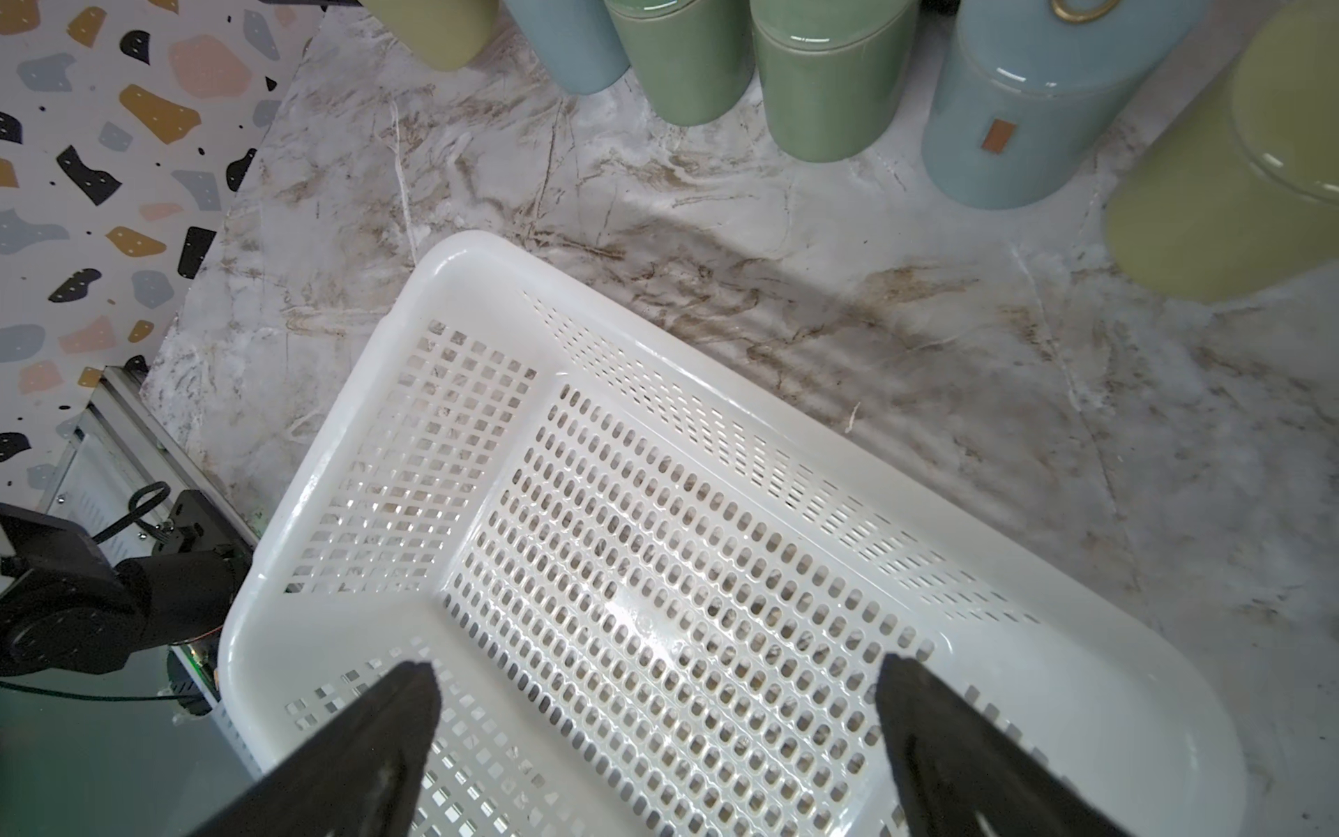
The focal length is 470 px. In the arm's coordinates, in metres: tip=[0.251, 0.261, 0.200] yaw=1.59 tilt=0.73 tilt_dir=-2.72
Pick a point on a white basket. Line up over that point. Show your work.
White basket: at (463, 253)
Spot straight below the gripper: (769, 580)
Gap right in the picture ≈ -0.131 m
Gap up in the picture ≈ 0.152 m
Picture right, in the arm's axes = (cos(yaw), sin(yaw)) = (cos(1.59), sin(1.59)) = (-0.019, 1.000)
Picture up, in the arm's axes = (-sin(yaw), cos(yaw)) = (-1.000, -0.019)
Move = gap right · picture right + gap up · picture up = -0.131 · (-0.019, 1.000) + 0.152 · (-1.000, -0.019) = (-0.150, -0.134) m
New position = tip + move = (0.251, 0.261) + (-0.150, -0.134) = (0.101, 0.127) m
Distance to move = √((-0.150)² + (-0.134)²) = 0.201 m
Lined up before moving (within 0.02 m)? 0.201 ≥ 0.02, so no
